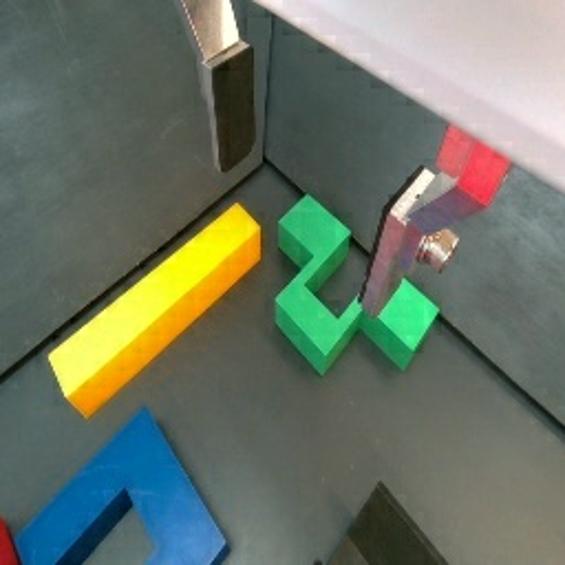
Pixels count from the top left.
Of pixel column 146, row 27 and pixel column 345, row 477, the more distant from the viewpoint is pixel column 146, row 27.
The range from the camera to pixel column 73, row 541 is 225 millimetres.
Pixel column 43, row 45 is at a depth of 304 millimetres.
